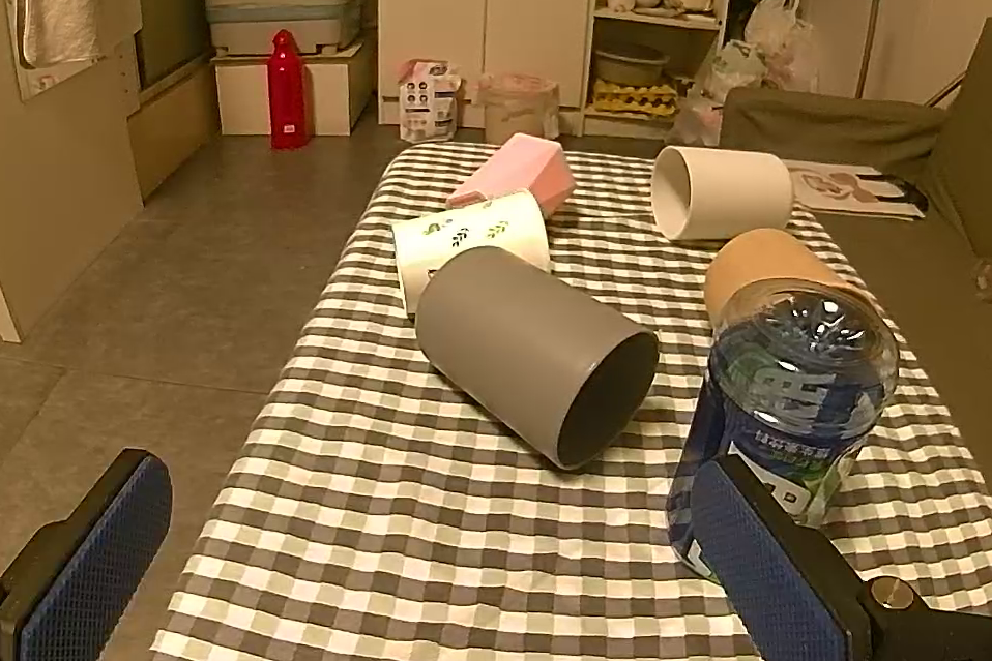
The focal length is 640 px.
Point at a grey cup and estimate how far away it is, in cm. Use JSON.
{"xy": [535, 351], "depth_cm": 25.5}
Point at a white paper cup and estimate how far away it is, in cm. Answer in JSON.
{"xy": [708, 191], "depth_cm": 42.2}
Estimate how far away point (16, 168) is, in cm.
106.3
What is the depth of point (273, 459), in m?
0.273
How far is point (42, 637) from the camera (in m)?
0.060
